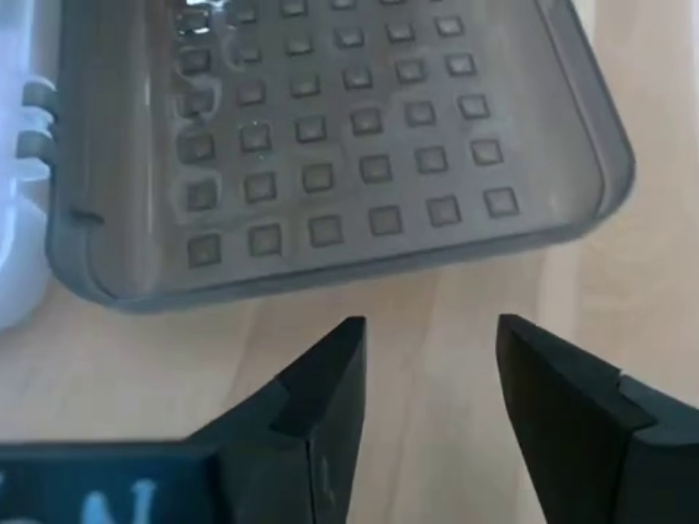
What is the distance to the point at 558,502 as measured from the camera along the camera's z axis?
7.8 cm

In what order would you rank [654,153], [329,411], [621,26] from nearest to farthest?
[329,411]
[654,153]
[621,26]

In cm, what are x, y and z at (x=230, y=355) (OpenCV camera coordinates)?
(-3.1, 2.5, 12.9)

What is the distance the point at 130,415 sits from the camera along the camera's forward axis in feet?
0.399

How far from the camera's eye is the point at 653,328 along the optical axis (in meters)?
0.146

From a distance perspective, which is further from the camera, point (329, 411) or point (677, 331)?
point (677, 331)

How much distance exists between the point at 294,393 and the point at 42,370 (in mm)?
88

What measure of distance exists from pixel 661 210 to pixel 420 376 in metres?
0.113

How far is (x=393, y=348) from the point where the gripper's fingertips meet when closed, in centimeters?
2.9

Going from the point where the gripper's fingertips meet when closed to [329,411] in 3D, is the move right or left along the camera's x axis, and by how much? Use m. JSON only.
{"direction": "left", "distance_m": 0.023}

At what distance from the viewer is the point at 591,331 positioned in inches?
5.64

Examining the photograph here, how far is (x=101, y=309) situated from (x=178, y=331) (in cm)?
2.0

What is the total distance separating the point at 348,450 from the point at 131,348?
0.073 m

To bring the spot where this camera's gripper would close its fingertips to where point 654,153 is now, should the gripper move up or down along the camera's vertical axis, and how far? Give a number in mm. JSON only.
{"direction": "up", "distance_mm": 61}

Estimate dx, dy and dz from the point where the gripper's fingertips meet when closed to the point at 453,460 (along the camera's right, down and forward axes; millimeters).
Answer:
(8, 35, 17)

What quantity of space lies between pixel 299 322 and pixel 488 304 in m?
0.058

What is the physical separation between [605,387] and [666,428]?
0.012 meters

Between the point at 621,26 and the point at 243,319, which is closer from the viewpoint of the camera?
the point at 243,319

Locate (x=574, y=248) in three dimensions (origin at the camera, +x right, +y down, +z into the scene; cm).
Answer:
(7.7, -0.5, 15.4)

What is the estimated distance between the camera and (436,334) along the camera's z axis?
0.138 metres

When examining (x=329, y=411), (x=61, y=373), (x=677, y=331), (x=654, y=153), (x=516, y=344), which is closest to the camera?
(x=329, y=411)

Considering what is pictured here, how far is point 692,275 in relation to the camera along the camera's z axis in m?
0.155

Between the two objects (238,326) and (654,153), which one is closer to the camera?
(238,326)

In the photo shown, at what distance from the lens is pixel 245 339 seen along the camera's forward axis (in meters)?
0.131

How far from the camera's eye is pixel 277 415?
2.49 inches

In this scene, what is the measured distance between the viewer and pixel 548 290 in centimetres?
14.7

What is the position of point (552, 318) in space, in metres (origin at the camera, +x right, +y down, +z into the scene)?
(0.064, 0.018, 0.144)
